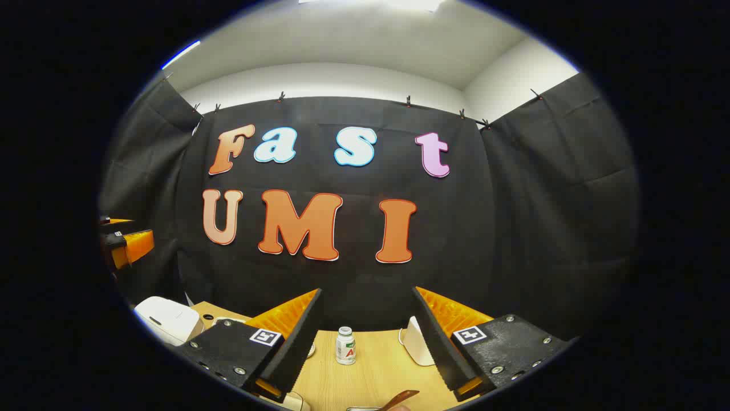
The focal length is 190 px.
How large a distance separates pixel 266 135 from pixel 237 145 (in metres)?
0.182

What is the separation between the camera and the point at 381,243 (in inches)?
31.26

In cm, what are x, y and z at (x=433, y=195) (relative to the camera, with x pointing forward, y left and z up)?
(87.2, -33.4, 8.3)

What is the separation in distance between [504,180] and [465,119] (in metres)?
0.603

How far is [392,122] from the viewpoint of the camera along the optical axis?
0.925 m

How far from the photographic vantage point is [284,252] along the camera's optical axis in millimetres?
718

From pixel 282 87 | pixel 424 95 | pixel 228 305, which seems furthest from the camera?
pixel 424 95

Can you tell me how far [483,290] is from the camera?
794 millimetres

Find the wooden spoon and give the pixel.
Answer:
(399, 398)

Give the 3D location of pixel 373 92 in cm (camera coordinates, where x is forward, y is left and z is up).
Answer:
(152.1, -7.5, 137.5)

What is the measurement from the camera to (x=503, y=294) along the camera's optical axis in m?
0.657

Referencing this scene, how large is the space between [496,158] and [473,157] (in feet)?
0.602

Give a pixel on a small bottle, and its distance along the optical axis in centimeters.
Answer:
(345, 346), 37.8 centimeters

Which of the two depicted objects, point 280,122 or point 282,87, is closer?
point 280,122

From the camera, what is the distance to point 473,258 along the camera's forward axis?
0.828m

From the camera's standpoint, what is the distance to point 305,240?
2.441 feet

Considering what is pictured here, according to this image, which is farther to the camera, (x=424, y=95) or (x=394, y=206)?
(x=424, y=95)

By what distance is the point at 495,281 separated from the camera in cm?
74.3

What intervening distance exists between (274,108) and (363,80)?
1.269 m
